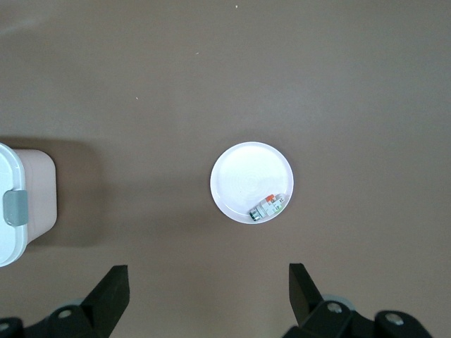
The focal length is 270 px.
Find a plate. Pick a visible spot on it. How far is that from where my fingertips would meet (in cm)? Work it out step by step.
Where the fingertips would meet: at (209, 269), depth ≈ 16.4 cm
Plate: at (251, 172), depth ≈ 61.8 cm
Forward = object depth - fingertip depth = 61.8 - 16.4 = 45.4 cm
Right of the fingertips ≈ 6.5 cm
Down from the fingertips ≈ -5.5 cm
Straight-line distance = √(forward² + right² + down²) = √(45.4² + 6.5² + (-5.5)²) = 46.2 cm
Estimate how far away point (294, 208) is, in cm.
62.6
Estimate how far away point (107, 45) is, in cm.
60.0
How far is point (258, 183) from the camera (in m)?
0.620
